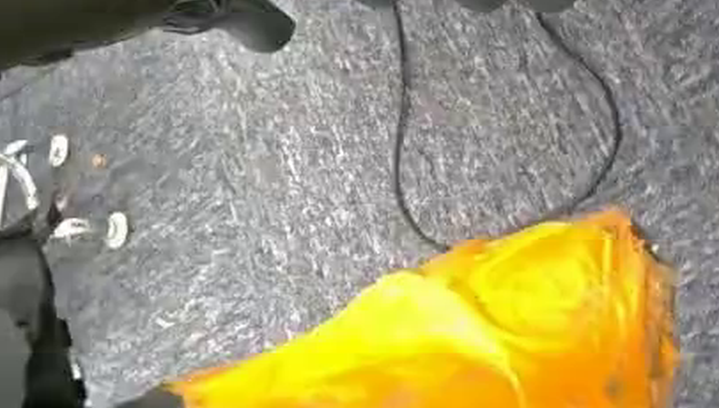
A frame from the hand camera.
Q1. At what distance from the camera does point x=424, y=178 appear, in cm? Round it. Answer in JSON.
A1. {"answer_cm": 78}

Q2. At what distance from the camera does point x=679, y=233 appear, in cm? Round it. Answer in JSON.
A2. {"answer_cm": 62}

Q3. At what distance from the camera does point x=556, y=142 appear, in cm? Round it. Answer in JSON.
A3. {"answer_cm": 70}

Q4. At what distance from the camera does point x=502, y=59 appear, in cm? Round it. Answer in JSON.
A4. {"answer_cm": 74}

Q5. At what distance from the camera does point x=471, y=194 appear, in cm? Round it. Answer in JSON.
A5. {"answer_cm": 74}

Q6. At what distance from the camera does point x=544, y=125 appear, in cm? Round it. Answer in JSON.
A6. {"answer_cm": 71}

